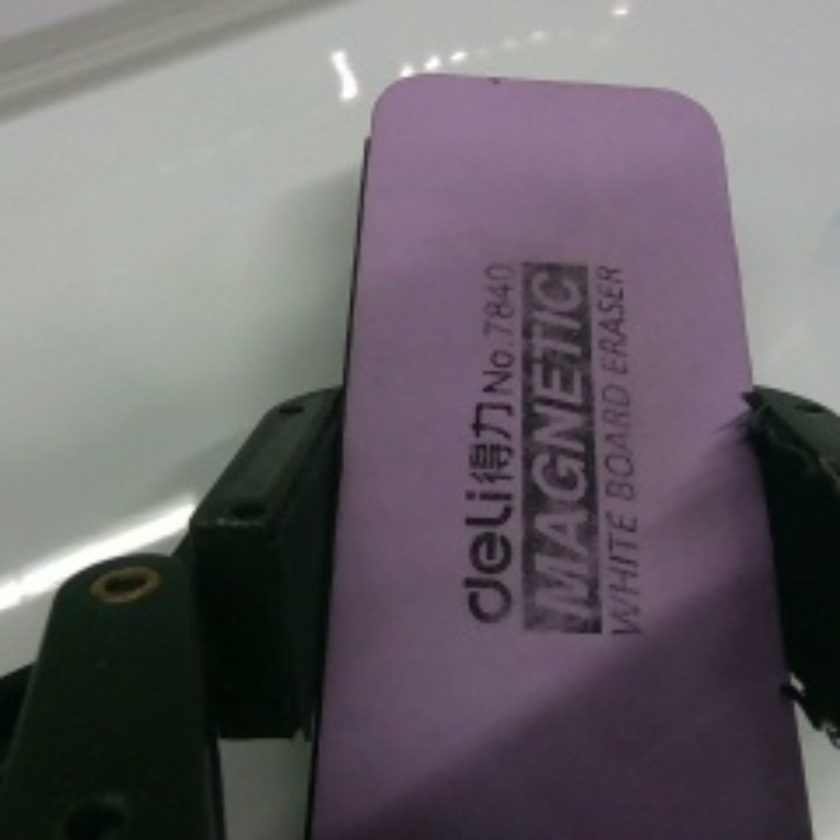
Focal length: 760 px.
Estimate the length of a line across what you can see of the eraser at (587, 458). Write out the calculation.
Real size ≈ 4.4 cm
Edges: (344, 458), (750, 458)
Size in the image = 750 - 344 = 406 px
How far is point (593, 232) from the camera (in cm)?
9.2
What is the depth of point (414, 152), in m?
0.095
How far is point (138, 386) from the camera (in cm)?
11.9
